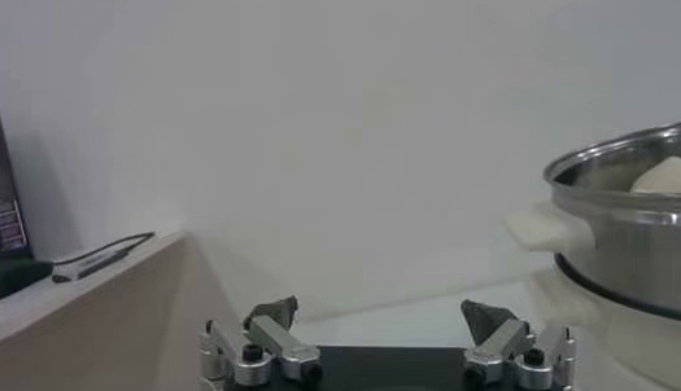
[request] Is it the spot at (x=35, y=316) or the spot at (x=391, y=279) that's closer to the camera?
[reply] The spot at (x=35, y=316)
[request] What's the depth of the spot at (x=100, y=181) in this frame?
[reply] Approximately 75.4 centimeters
[request] Estimate the distance between the camera and the spot at (x=209, y=27).
[reply] Approximately 67.6 centimeters
[request] Between the spot at (x=100, y=181) and the spot at (x=505, y=106), how far is it?
[reply] Approximately 67.8 centimeters
